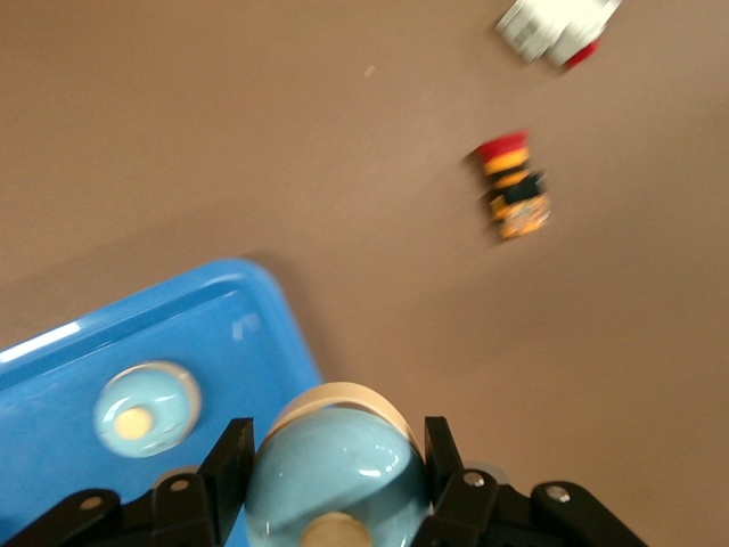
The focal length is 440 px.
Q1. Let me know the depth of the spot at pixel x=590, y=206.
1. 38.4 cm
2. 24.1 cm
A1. 1

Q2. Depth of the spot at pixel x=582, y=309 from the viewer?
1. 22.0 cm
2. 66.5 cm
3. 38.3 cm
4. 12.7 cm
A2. 3

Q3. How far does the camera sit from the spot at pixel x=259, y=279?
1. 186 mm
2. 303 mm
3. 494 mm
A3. 2

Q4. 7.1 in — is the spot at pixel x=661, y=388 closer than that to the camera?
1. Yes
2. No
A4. 2

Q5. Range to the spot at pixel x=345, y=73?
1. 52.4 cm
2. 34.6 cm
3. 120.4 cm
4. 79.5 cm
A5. 2

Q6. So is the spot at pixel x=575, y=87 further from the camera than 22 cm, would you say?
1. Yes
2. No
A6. 1

